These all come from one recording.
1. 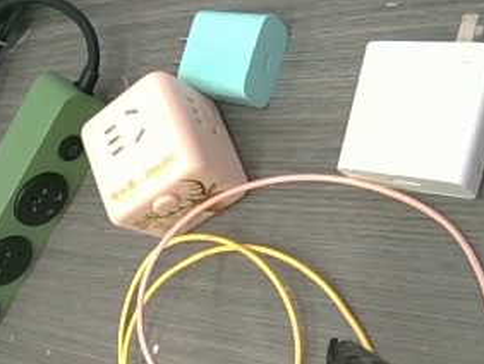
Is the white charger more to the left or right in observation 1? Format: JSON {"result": "right"}
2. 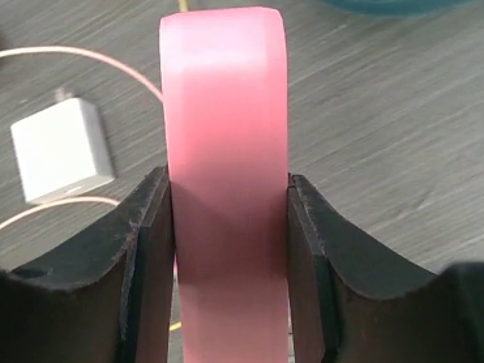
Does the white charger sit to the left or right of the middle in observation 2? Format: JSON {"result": "left"}
